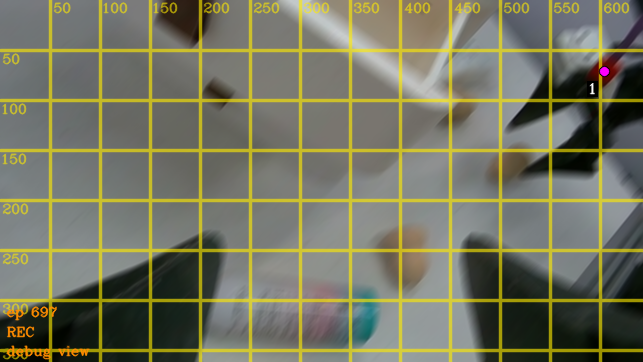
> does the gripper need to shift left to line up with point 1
no
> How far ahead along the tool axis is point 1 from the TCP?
approximately 25.0 centimeters
